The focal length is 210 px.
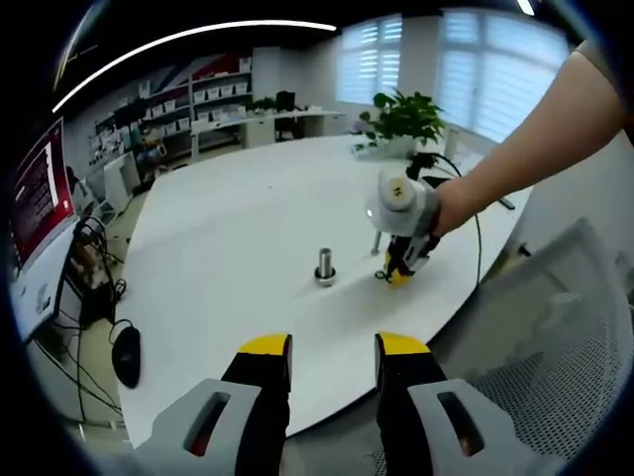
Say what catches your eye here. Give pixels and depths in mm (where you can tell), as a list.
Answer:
- potted plant (404, 117): 782 mm
- mouse (126, 355)
- monitor (40, 228)

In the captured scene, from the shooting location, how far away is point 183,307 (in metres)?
0.291

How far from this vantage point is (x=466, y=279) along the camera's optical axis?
14.26 inches

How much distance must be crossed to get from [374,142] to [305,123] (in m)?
3.123

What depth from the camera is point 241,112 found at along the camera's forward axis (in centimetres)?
266.5

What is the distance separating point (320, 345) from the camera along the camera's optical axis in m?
0.267

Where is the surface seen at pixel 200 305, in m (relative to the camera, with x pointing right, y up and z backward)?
(-0.224, -0.111, -0.300)

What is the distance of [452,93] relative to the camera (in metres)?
1.776

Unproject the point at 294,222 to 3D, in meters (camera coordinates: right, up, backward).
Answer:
(-0.085, 0.045, -0.492)

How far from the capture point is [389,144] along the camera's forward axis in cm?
90.8

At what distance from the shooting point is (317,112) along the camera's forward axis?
9.846 feet

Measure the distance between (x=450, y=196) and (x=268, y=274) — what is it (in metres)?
0.317

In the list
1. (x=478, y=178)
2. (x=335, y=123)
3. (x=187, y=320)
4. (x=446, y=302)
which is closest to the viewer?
(x=478, y=178)

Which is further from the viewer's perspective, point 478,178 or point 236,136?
point 236,136

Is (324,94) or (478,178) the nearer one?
(478,178)

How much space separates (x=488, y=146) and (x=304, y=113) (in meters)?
2.699

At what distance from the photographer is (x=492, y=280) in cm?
35.3

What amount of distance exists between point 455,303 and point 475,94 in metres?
2.628
